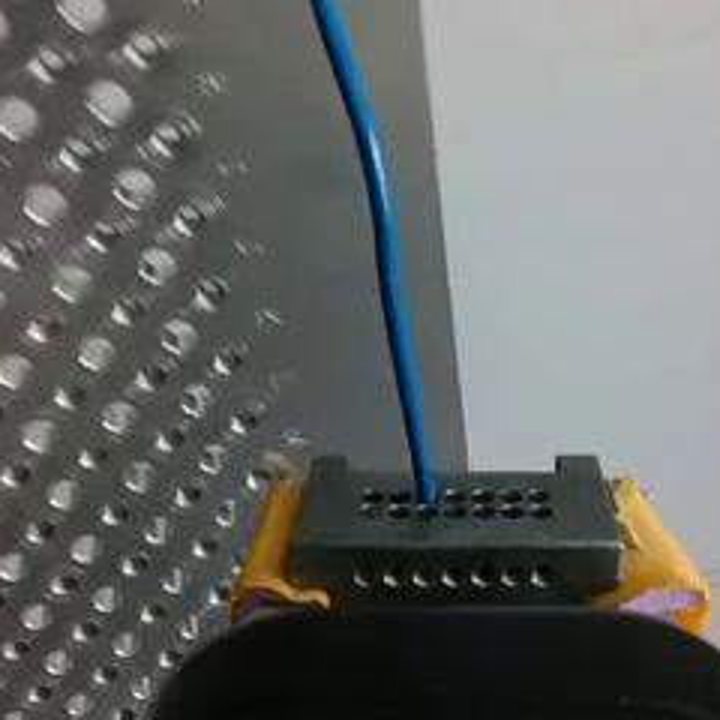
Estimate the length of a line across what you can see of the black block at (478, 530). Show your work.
Physical size ≈ 3.9 cm
Edge pixels: (295, 530), (619, 530)
Apparent size = 619 - 295 = 324 px
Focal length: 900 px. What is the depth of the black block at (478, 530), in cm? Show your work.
Depth = focal length * physical size / apparent size = 900 * 3.9 / 324 = 10.8 cm
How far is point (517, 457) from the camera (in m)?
1.168
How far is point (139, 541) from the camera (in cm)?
25.9
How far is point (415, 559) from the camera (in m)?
0.107
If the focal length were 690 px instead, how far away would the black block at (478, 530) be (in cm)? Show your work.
Depth = focal length * physical size / apparent size = 690 * 3.9 / 324 = 8.3 cm
